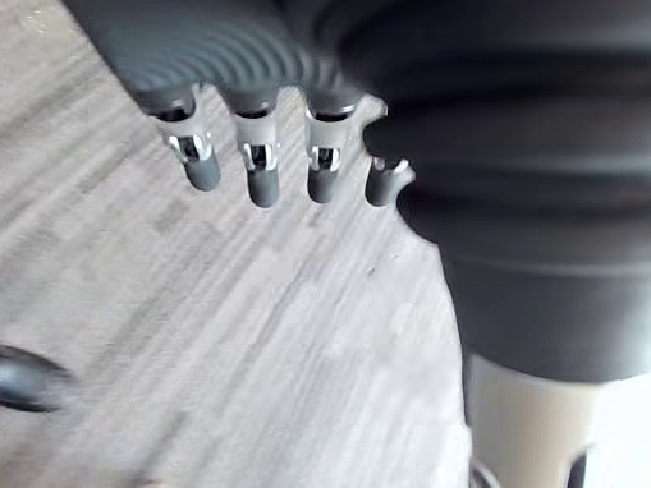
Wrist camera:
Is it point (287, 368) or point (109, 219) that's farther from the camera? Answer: point (287, 368)
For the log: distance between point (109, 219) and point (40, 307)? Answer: 6.4 inches
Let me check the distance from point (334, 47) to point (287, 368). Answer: 28.5 inches
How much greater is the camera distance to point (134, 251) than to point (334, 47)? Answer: 21.2 inches
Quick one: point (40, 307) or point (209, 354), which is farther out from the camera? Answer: point (209, 354)
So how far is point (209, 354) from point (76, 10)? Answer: 25.0 inches
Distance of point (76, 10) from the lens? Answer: 2.9 inches
